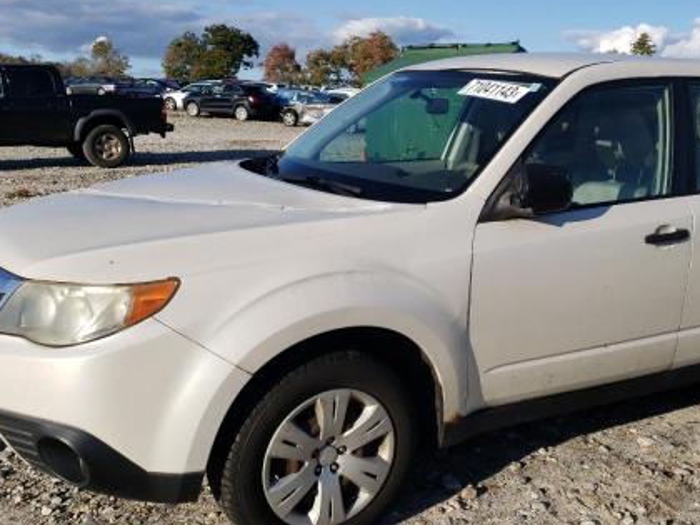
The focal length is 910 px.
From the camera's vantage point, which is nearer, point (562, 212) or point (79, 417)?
point (79, 417)

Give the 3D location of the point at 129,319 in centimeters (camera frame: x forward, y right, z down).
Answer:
(289, -69, 18)

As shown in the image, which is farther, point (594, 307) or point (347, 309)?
point (594, 307)

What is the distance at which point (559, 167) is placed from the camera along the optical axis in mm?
3673

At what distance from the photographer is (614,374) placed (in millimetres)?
3937

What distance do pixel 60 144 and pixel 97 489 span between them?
1385 centimetres

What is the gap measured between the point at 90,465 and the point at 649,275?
2.38 m

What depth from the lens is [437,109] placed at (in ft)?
14.0

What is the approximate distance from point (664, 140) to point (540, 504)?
1.73 m

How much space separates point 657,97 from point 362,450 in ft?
7.04

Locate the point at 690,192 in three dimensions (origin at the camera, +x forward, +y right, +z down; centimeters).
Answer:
(406, 155, -32)

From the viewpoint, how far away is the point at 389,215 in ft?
11.0

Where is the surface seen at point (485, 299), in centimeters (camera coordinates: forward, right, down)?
(344, 52, 14)

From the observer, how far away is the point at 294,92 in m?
36.6

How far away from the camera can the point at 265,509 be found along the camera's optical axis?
10.3 feet

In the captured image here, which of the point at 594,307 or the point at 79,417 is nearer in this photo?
the point at 79,417

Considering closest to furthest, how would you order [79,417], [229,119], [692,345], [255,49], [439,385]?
[79,417], [439,385], [692,345], [229,119], [255,49]

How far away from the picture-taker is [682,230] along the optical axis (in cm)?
394

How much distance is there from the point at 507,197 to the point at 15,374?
186 centimetres

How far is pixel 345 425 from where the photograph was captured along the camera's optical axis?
10.6ft

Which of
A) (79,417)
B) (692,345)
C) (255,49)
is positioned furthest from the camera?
(255,49)

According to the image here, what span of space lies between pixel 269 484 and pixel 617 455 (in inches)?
72.5

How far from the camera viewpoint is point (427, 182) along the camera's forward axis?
365 cm
